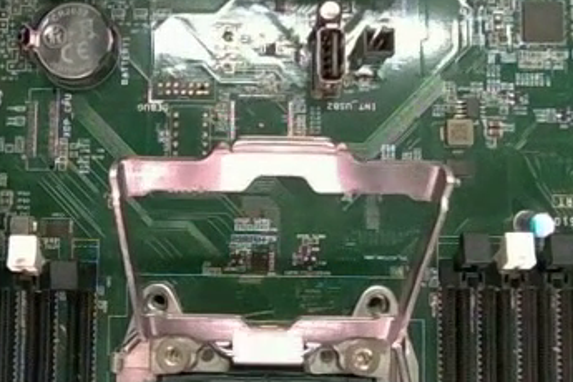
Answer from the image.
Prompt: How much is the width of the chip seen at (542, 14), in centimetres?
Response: 1.1 cm

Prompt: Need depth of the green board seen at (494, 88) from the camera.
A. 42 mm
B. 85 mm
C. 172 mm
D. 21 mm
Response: C.

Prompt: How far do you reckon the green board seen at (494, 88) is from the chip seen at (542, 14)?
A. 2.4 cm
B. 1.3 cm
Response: A.

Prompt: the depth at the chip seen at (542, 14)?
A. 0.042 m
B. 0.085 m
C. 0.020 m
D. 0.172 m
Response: D.

